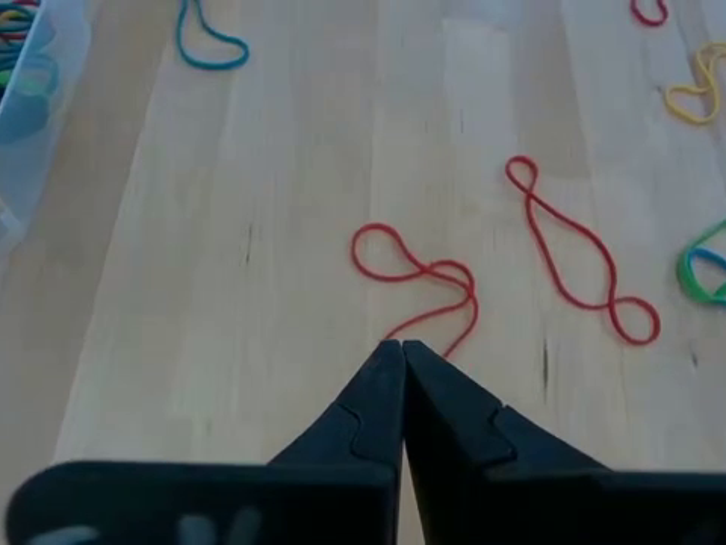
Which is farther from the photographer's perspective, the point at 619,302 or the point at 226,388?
the point at 619,302

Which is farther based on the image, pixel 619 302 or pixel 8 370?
pixel 619 302

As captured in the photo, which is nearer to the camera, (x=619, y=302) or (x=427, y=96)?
(x=619, y=302)

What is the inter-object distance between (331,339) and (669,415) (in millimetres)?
183

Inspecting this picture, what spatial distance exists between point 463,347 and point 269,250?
11.6 centimetres

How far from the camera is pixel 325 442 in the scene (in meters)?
0.062

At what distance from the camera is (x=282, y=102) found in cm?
30.8

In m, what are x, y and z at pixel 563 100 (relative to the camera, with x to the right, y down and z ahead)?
(0.137, -0.118, 0.343)

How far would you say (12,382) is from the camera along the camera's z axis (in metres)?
0.221

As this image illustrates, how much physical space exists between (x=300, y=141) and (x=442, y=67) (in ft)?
0.388

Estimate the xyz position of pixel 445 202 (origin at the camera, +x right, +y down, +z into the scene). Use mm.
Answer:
(49, -42, 296)

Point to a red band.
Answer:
(425, 270)

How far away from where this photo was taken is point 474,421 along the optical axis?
0.069 metres

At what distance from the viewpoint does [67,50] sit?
28.7cm

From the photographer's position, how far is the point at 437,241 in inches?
11.21

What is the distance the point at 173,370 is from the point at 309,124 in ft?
0.548

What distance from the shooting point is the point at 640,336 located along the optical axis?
28.0 centimetres

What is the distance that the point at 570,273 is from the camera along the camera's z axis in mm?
289
